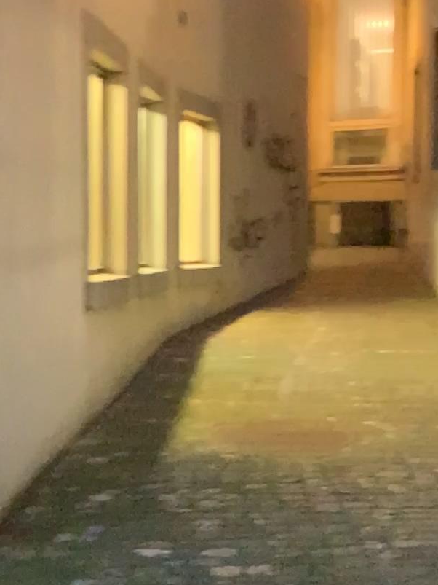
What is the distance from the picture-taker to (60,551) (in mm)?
3923

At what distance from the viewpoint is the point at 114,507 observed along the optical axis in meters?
4.38

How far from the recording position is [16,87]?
175 inches

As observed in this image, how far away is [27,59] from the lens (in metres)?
4.49

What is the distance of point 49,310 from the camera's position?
15.5 ft
